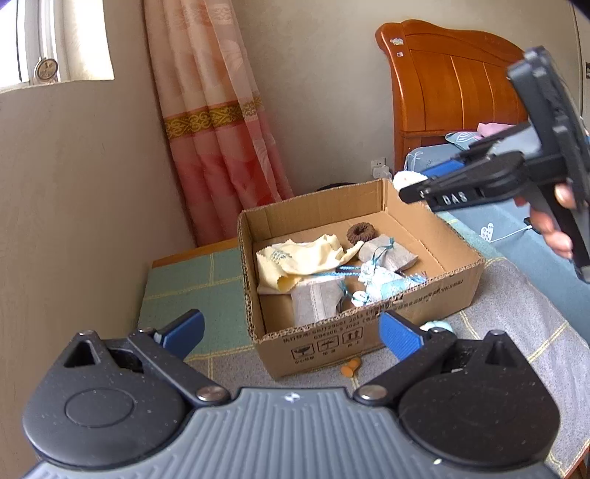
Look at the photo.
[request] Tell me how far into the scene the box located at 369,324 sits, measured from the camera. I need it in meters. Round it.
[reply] Looks like 0.25 m.
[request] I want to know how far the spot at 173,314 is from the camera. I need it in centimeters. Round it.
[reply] Approximately 36 cm.
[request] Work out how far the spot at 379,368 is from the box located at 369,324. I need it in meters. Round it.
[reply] Around 0.06 m.
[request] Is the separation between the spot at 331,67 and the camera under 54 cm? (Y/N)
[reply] N
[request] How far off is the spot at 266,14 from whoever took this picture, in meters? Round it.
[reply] The camera is 0.86 m from the spot at 266,14.
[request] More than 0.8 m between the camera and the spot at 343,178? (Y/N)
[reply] Y
